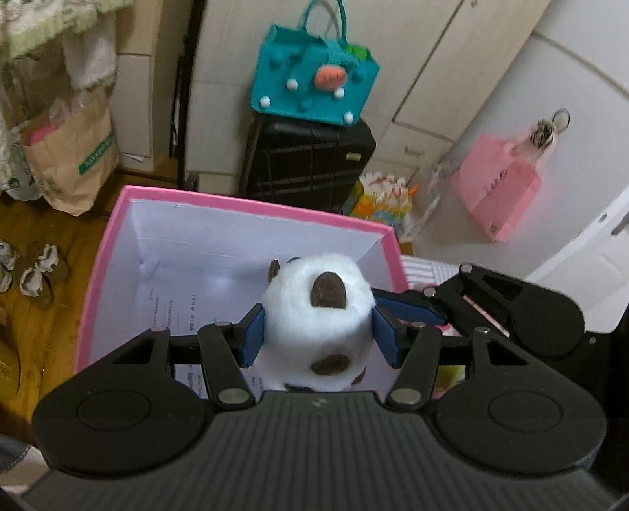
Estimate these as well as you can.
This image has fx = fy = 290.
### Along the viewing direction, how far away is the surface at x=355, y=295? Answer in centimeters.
14.7 centimeters

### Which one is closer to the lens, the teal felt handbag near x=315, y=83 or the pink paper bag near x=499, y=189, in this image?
The teal felt handbag

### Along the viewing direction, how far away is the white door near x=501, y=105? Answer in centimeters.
88.5 centimeters

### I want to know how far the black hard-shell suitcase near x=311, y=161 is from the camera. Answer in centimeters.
80.2 centimeters

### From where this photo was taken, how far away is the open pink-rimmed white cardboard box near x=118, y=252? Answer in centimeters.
16.2 centimeters

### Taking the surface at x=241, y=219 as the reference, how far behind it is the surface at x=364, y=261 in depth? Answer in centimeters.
4.2 centimeters

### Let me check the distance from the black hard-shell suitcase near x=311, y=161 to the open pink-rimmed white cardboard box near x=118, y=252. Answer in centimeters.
69.0 centimeters

